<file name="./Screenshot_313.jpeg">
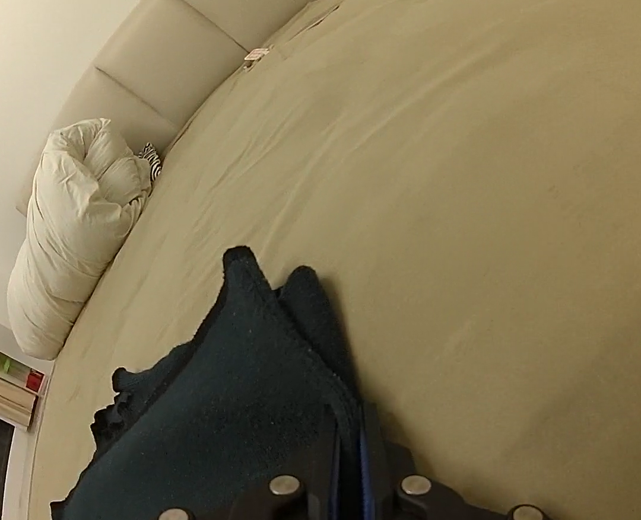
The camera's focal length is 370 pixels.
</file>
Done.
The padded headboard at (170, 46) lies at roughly 121.7 centimetres from the camera.
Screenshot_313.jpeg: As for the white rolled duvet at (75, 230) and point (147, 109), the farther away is point (147, 109).
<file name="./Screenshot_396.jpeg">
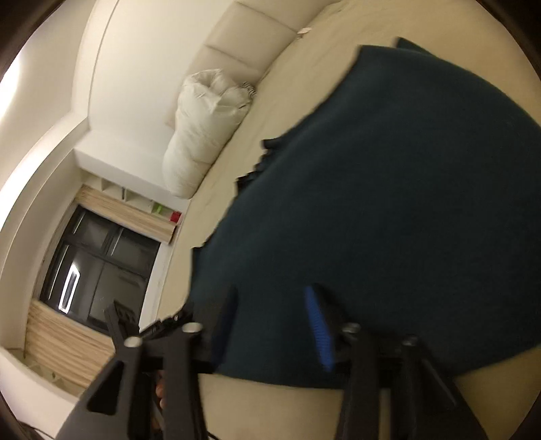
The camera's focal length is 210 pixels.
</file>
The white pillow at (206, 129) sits 103.0 centimetres from the camera.
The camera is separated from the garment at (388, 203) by 10.2 centimetres.
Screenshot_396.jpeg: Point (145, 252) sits 271.3 centimetres from the camera.
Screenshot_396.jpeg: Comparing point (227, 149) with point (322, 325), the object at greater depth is point (227, 149).
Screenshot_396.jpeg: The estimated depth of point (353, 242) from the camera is 11.8 centimetres.
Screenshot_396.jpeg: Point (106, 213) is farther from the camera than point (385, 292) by 220.0 centimetres.
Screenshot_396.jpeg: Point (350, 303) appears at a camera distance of 10.4 centimetres.
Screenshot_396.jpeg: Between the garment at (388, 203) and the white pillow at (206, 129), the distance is 117.4 centimetres.
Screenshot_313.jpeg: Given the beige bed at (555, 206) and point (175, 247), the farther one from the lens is point (175, 247).
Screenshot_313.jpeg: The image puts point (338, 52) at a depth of 44.3 centimetres.
